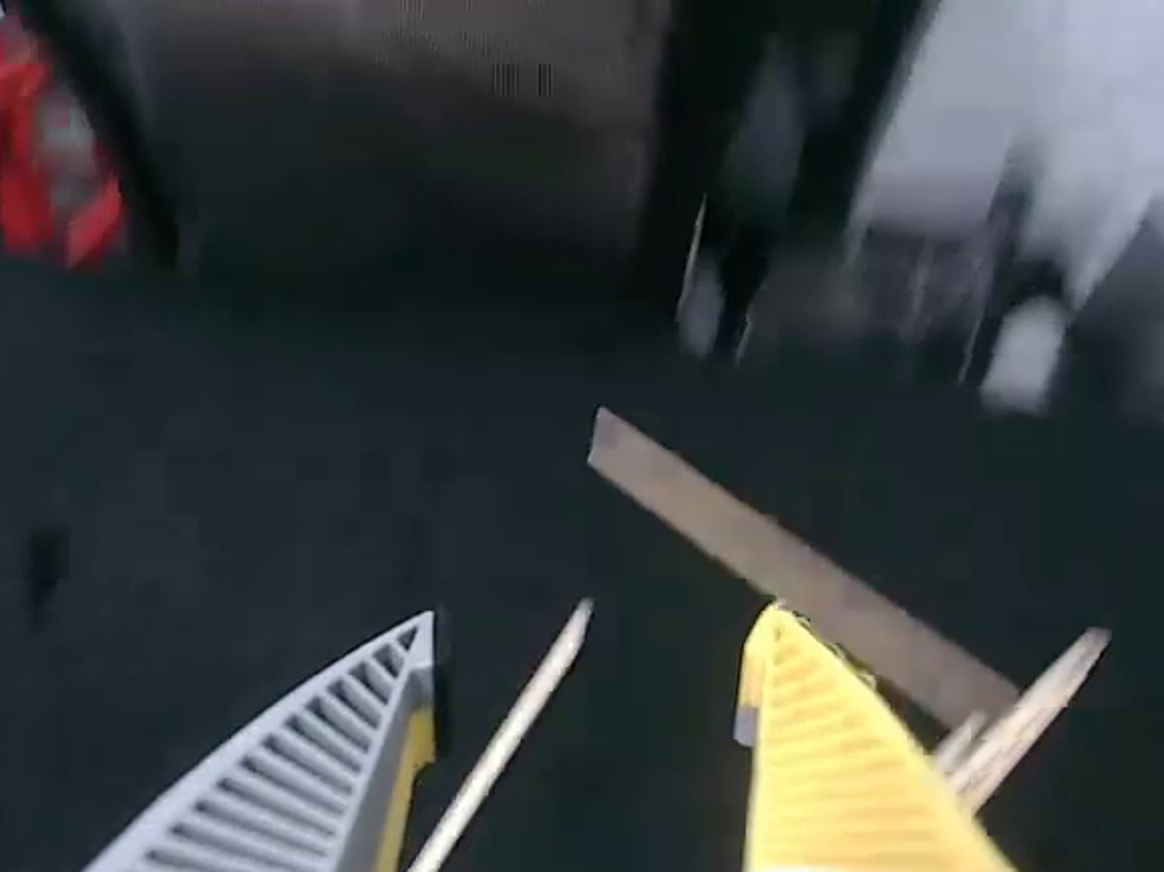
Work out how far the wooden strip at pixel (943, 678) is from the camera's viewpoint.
It's about 32.5 cm away.
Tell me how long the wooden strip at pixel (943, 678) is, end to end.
Somewhere around 17.6 cm.
